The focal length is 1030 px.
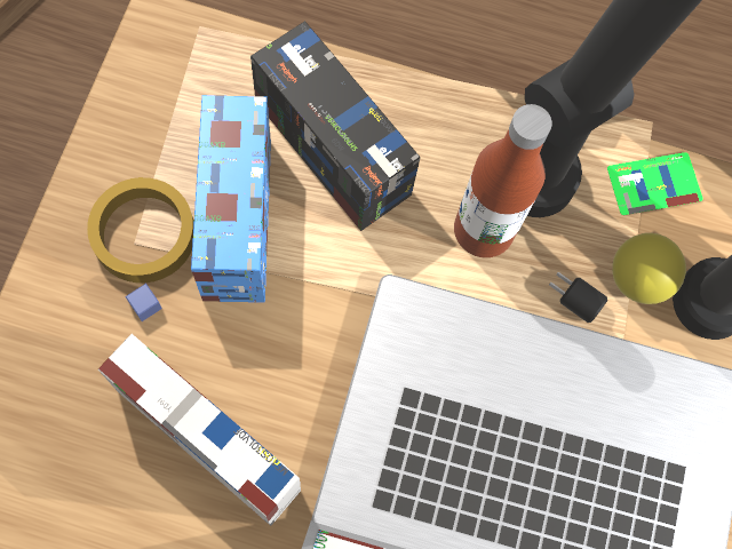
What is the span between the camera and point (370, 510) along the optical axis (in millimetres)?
903

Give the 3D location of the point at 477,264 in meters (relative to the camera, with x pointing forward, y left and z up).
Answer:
(0.992, -0.107, 0.009)

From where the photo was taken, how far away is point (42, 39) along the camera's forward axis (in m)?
2.031

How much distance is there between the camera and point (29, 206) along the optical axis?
1.921 metres

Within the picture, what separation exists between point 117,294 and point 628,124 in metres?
0.534

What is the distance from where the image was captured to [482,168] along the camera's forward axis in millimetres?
859

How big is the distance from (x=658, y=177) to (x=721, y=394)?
0.224 metres

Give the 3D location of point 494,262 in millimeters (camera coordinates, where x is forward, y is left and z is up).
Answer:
(993, -124, 12)

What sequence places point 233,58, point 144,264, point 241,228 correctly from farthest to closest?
point 233,58 → point 144,264 → point 241,228

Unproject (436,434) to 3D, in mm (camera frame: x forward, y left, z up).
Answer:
(926, -63, -143)

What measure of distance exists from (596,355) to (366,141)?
29.1 cm

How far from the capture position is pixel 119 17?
205.4cm

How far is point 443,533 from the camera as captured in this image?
35.44 inches

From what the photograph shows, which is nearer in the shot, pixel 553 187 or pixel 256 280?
pixel 256 280

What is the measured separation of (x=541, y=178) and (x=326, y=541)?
355 mm

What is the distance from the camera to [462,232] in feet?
3.183

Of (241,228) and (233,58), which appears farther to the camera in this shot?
(233,58)

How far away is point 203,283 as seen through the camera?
2.992 feet

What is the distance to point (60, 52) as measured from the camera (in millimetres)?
2024

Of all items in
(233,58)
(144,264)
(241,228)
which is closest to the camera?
(241,228)

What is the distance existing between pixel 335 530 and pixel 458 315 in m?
0.226

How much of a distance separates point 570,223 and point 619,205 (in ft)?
0.177
